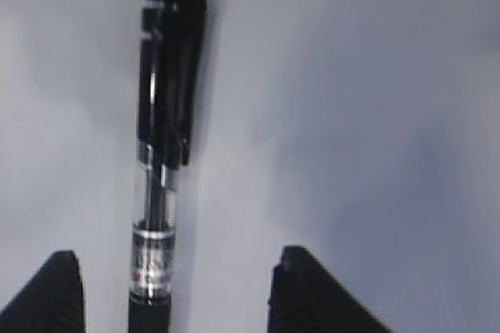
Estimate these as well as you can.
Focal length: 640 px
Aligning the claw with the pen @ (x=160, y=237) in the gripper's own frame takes 0.1 inches left and 0.9 inches down.
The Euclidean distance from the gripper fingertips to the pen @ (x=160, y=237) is 1.9 inches.
